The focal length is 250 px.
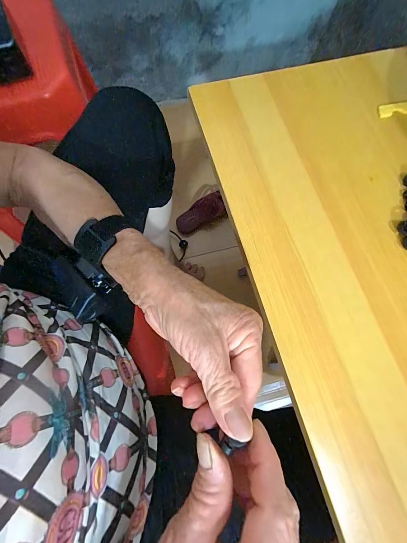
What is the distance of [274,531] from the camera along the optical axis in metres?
0.139

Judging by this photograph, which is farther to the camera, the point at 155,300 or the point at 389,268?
the point at 389,268

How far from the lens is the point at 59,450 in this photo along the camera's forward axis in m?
0.181

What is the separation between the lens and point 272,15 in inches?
27.43

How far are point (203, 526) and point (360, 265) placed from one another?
0.245m

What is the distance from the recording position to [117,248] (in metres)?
0.212

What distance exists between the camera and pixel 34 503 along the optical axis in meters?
0.161

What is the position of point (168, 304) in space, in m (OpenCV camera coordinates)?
(-0.026, 0.022, 0.182)

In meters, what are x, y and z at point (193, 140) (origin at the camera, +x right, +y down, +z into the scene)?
(-0.039, -0.458, 0.842)

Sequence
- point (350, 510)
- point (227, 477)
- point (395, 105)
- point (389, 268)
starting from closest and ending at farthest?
point (227, 477) → point (350, 510) → point (389, 268) → point (395, 105)

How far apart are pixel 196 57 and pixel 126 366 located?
0.976 meters

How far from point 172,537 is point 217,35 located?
104.7cm

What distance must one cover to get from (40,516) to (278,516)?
139 millimetres

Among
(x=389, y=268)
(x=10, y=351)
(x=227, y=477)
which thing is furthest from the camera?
(x=389, y=268)

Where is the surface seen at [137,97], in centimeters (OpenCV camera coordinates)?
(-9.2, -24.1, 32.6)

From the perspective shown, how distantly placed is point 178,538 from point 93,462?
0.302 feet

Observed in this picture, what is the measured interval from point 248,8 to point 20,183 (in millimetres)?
852

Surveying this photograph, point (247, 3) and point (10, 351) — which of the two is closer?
point (10, 351)

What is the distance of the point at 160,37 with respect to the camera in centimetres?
69.8

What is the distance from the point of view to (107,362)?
256 mm

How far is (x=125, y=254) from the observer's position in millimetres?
208

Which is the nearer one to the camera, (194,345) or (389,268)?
(194,345)

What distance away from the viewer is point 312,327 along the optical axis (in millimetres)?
249
